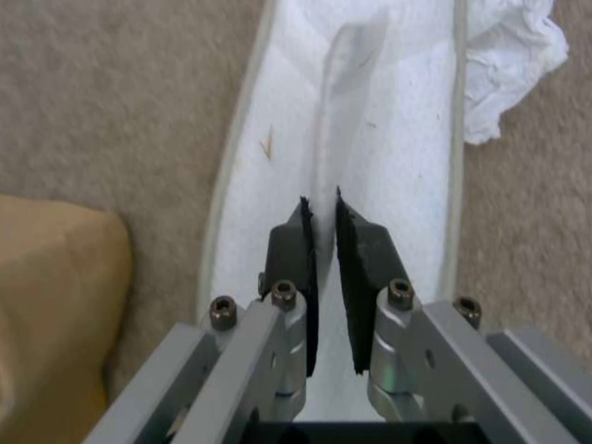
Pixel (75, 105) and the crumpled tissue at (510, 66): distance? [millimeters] 225
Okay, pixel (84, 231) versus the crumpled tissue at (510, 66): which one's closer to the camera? pixel (84, 231)
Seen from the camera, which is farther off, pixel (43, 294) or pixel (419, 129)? pixel (419, 129)
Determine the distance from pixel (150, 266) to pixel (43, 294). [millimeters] 59
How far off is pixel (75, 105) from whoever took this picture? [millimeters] 162
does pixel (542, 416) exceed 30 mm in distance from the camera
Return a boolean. true
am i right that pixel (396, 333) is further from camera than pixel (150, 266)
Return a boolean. false
